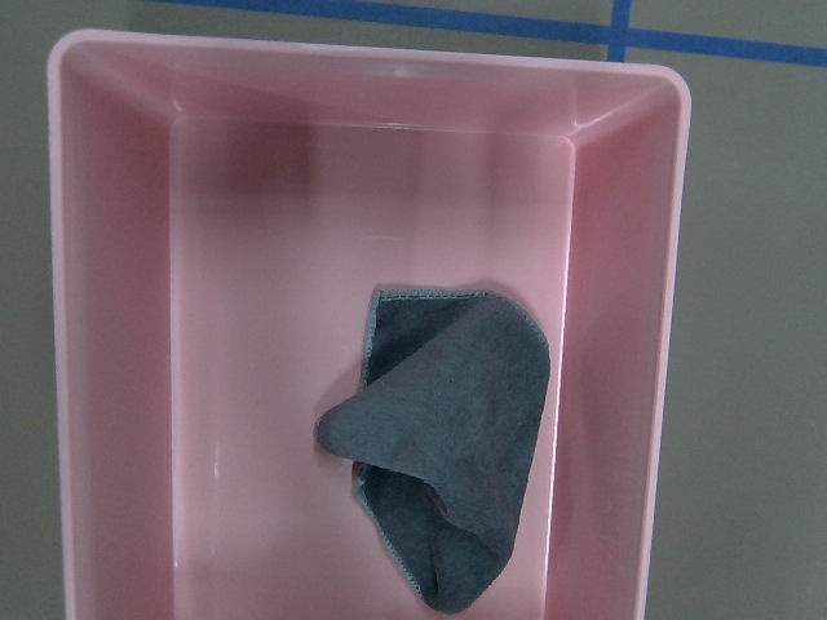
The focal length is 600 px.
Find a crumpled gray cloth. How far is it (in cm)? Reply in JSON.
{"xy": [454, 441], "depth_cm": 29.7}
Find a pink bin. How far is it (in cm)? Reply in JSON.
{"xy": [622, 324], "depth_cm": 28.8}
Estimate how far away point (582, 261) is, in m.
0.33
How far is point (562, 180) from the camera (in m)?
0.34
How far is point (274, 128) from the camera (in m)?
0.32
